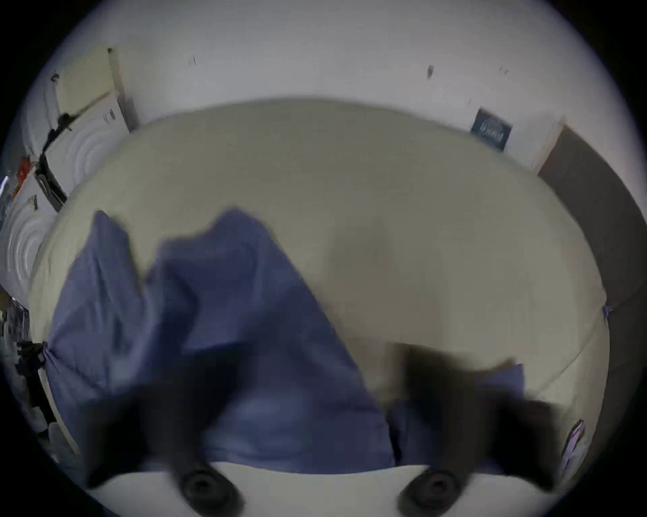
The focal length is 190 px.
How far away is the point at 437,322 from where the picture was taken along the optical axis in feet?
0.315

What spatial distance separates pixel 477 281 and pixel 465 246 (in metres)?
0.027

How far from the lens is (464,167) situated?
15.5 cm

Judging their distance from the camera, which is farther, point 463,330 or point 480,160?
point 480,160

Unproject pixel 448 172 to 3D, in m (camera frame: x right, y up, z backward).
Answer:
(0.120, 0.083, -0.147)

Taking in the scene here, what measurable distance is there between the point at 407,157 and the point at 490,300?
13.9 centimetres

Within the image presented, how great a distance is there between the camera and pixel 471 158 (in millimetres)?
168

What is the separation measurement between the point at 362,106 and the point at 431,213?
17.6 centimetres

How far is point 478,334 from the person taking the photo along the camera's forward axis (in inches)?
3.62

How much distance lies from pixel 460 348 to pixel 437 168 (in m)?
0.152

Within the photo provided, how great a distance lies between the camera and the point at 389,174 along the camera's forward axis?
138mm

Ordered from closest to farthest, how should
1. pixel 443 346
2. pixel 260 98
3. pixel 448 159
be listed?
pixel 443 346 → pixel 448 159 → pixel 260 98

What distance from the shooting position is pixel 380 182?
0.442ft

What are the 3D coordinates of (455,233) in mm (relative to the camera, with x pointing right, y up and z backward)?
(99, 19, -120)

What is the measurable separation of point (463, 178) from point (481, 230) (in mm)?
62

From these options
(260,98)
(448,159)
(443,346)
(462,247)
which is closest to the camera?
(443,346)

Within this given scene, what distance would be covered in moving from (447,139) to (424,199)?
0.463 feet

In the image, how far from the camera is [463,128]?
0.693ft

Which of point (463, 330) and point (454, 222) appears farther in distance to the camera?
point (454, 222)

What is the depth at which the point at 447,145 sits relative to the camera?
170mm

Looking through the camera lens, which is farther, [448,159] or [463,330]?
[448,159]

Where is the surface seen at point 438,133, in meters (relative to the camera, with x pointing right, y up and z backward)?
(0.147, 0.161, -0.181)

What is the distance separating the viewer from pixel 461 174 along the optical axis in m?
0.149
